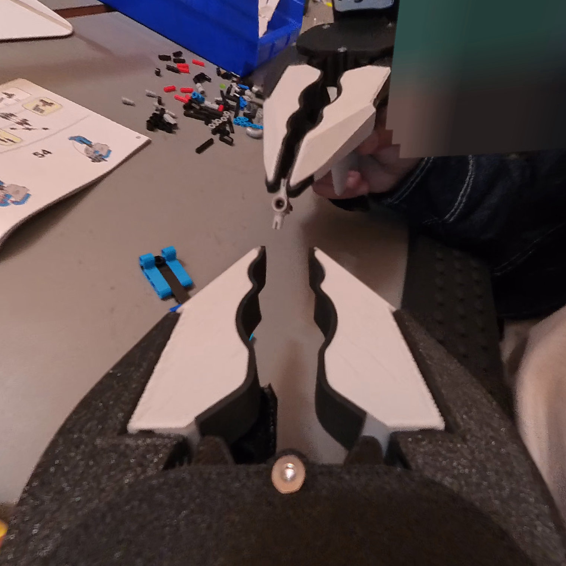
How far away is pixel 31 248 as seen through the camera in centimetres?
20.3

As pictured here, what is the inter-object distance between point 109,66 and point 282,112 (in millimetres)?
320

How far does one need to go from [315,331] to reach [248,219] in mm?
124

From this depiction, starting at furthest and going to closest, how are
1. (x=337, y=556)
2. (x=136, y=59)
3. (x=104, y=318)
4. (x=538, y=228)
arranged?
(x=136, y=59), (x=538, y=228), (x=104, y=318), (x=337, y=556)

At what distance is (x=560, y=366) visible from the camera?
20.4 cm

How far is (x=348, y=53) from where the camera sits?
0.587ft

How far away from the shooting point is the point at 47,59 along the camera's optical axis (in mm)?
320

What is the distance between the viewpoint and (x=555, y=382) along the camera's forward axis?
0.203 m

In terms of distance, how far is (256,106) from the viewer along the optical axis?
39.7cm

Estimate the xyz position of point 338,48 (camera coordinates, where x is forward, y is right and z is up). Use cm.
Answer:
(18.2, 3.5, 14.6)

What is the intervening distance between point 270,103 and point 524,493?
0.184 meters

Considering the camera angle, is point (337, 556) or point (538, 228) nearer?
point (337, 556)

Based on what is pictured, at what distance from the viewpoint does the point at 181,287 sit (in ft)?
0.700

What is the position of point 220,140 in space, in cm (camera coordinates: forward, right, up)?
(33.8, -7.0, 16.2)

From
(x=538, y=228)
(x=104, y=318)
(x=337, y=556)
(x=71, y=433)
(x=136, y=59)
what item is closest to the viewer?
(x=337, y=556)

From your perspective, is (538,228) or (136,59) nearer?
(538,228)

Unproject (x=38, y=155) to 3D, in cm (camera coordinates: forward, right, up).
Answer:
(23.9, -19.1, 10.1)

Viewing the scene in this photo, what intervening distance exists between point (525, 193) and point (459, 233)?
0.213ft

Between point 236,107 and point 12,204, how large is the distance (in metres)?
0.281

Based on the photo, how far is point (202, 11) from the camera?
393 millimetres

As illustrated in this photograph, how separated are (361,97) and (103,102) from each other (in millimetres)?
289

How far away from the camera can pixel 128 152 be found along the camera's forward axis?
0.910ft
